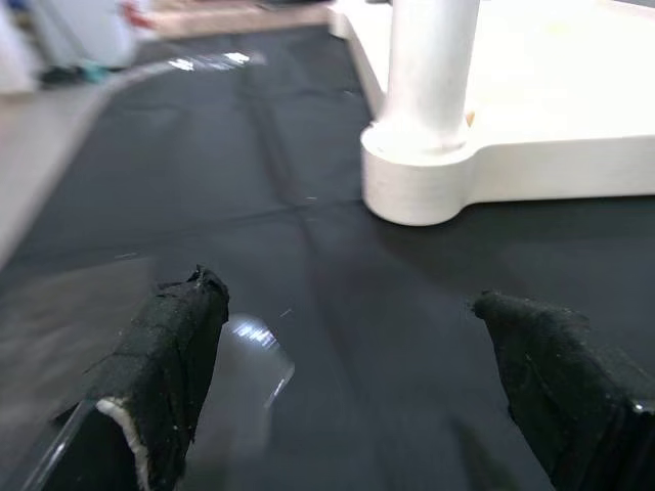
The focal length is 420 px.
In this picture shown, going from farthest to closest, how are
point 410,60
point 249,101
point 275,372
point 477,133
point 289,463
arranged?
point 249,101
point 477,133
point 410,60
point 275,372
point 289,463

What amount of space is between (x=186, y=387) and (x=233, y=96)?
347mm

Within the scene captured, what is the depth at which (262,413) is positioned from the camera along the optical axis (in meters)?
0.141

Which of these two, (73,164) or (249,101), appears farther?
(249,101)

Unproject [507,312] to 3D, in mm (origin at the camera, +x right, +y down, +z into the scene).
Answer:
(39, 15, 92)

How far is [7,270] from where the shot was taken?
198 mm

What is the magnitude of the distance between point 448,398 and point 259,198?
0.502 feet

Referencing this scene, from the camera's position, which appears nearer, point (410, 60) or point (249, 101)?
point (410, 60)

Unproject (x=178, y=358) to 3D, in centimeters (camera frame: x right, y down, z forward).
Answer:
(-2.6, 2.0, 7.1)

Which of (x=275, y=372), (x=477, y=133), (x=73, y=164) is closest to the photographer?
(x=275, y=372)

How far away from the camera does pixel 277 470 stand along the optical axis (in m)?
0.126

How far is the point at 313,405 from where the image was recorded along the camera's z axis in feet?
0.469

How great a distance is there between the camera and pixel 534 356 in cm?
7.9

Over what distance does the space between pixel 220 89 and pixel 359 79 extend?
133 millimetres

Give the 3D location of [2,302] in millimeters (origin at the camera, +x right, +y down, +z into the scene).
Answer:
(-143, 25, 180)

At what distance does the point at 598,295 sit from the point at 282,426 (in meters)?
0.142

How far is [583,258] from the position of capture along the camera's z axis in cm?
19.4

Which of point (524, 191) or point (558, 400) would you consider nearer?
point (558, 400)

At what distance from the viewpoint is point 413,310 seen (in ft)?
0.572

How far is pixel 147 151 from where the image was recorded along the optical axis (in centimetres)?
29.5

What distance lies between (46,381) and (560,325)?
166 millimetres

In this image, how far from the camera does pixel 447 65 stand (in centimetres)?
18.1

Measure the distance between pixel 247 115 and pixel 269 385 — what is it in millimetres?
253
